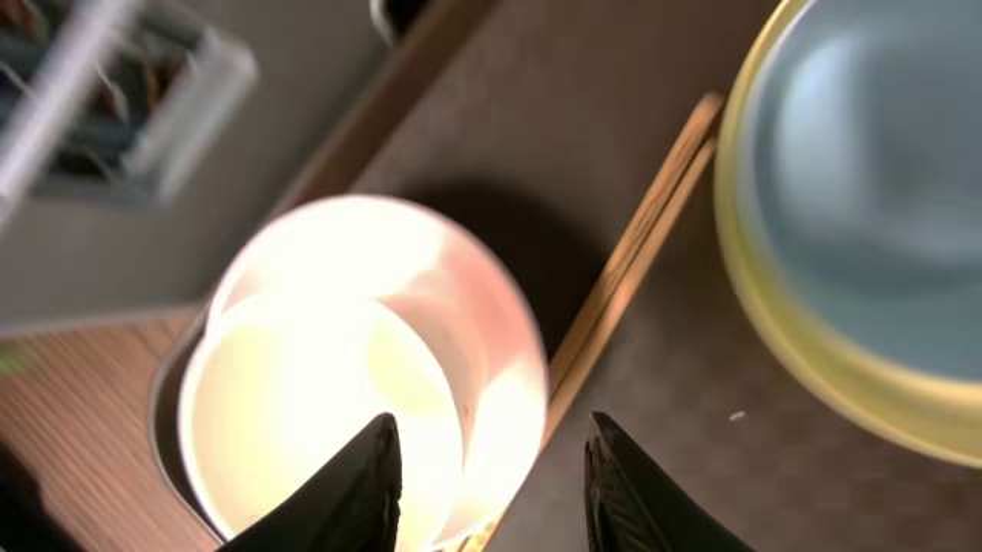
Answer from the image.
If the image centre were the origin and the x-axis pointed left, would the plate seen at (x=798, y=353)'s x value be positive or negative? Negative
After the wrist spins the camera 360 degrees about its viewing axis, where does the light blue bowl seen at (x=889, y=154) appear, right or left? Right
